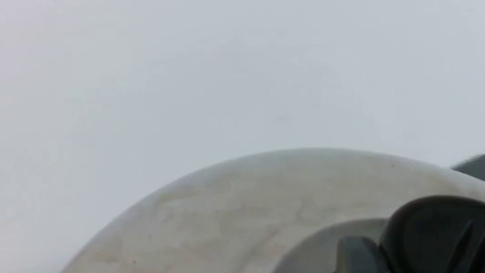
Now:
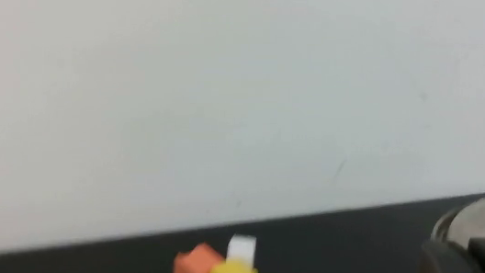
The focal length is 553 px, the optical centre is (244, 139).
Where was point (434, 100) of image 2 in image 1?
[281, 125]
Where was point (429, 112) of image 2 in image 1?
[276, 140]
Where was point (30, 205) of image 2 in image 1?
out of view
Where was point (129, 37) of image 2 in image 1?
out of view
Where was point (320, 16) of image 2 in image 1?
[115, 31]
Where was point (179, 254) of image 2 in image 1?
out of view
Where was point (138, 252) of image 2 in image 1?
out of view
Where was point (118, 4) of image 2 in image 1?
out of view
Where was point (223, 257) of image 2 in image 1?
out of view
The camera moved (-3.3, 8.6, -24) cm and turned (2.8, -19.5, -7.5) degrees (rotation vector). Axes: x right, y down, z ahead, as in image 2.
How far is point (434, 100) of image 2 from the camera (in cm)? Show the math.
Same point in image 1: (281, 125)
Lens distortion: small
Corrected for the turn = (281, 125) rotated by (-2.8, 19.5, 7.5) degrees = (482, 171)
Disparity in y = 171 - 100 = 71 px
Pixels from centre = 171 - 139 = 32 px
Depth = (focal length · move down - pixels from centre · move ahead) / disparity = (553 · 8.6 - 32 · (-24)) / 71 = (4755.8 - (-768)) / 71 = 5523.8 / 71 = 77.8 cm
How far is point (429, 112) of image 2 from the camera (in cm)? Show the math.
Same point in image 1: (276, 140)
Lens distortion: small
Corrected for the turn = (276, 140) rotated by (-2.8, 19.5, 7.5) degrees = (474, 186)
Disparity in y = 186 - 112 = 74 px
Pixels from centre = 186 - 139 = 47 px
Depth = (focal length · move down - pixels from centre · move ahead) / disparity = (553 · 8.6 - 47 · (-24)) / 74 = (4755.8 - (-1128)) / 74 = 5883.8 / 74 = 79.5 cm
